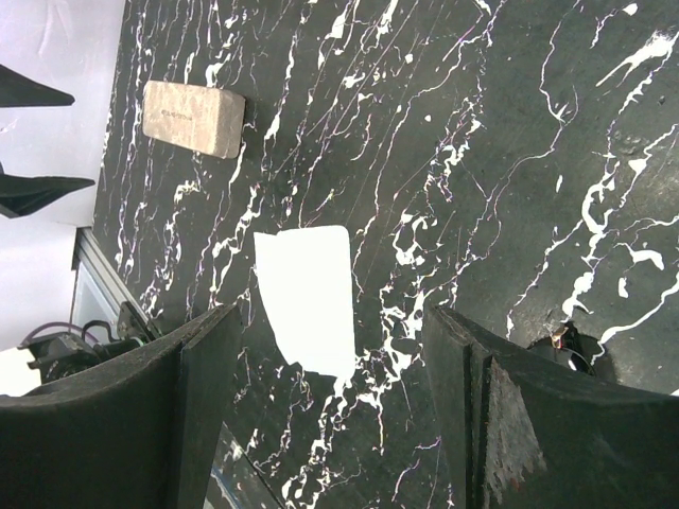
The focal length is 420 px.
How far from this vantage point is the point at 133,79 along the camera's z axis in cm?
59.4

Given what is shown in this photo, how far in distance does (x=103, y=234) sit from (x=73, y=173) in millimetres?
113

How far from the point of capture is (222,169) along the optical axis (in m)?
0.470

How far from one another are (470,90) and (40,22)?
0.610 meters

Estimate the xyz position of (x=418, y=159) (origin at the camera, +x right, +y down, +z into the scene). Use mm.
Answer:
(58, -73, 309)

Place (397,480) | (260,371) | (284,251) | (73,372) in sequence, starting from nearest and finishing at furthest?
(397,480) < (284,251) < (260,371) < (73,372)

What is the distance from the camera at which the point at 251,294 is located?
17.75 inches

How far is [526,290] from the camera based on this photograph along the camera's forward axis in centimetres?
26.6

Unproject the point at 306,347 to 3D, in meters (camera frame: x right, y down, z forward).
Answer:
(-0.033, 0.085, 0.402)

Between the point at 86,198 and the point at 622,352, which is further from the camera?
the point at 86,198

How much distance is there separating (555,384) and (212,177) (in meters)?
0.466

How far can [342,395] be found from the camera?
377 millimetres

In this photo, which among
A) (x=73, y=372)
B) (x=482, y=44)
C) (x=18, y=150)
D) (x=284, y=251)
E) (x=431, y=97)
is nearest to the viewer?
(x=482, y=44)

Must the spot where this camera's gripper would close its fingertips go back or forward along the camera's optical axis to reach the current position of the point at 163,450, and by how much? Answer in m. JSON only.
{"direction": "back", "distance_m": 0.074}

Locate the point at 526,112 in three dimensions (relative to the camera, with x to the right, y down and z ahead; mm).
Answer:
(116, -91, 258)

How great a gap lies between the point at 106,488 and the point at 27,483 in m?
0.017

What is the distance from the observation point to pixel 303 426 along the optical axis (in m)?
0.414

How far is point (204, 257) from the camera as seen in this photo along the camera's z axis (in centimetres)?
50.6

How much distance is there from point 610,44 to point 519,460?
0.249 m

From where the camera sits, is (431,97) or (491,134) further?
(431,97)

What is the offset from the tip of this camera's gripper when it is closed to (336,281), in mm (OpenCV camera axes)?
(5, 4, 220)

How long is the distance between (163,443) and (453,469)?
78 millimetres

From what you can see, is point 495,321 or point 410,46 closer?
point 495,321

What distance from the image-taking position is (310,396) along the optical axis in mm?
404

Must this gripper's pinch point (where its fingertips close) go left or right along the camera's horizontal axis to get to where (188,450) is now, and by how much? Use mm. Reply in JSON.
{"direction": "left", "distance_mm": 24}

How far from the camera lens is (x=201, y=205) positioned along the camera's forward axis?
0.503 meters

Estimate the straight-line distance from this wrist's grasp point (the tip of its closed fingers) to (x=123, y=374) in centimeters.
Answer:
7.7
